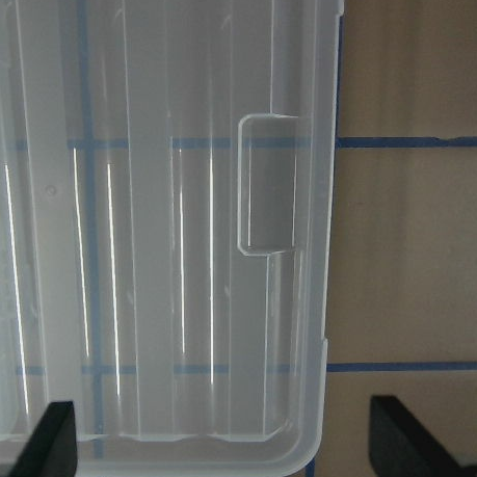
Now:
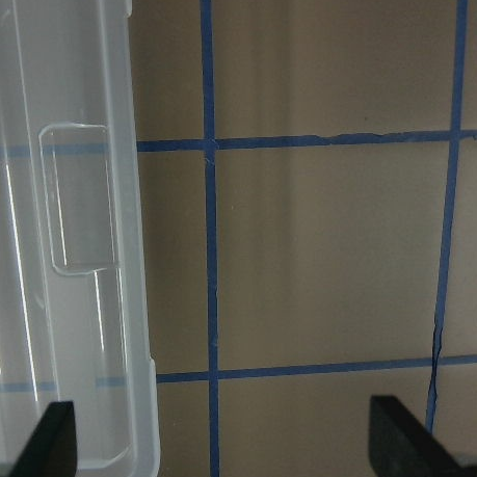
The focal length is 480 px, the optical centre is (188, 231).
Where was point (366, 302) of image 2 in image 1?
[471, 302]
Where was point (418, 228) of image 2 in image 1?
out of view
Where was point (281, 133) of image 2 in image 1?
[402, 134]
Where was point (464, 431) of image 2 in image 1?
out of view
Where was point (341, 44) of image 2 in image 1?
[465, 50]
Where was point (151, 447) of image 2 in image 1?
[318, 424]
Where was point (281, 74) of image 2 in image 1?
[406, 77]
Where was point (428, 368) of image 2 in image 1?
out of view
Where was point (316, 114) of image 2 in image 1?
[437, 117]
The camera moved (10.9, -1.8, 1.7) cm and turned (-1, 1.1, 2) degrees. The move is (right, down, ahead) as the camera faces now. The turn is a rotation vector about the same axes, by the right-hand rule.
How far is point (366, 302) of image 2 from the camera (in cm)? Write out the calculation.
Same point in image 1: (471, 302)
Lens distortion: small
Corrected for the turn = (471, 302) rotated by (1, -1.1, -2) degrees = (460, 283)
Disparity in x = 460 − 366 = 94 px
Pixels from centre = 460 − 188 = 272 px
Depth = (focal length × move right − pixels from centre × move ahead) ÷ disparity = (480 × 10.9 − 272 × 1.7) ÷ 94 = (5232 − 462.4) ÷ 94 = 4769.6 ÷ 94 = 50.7 cm
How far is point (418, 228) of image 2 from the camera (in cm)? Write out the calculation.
Same point in image 1: out of view, so can't triangulate
Depth by eye ≈ 48.3 cm
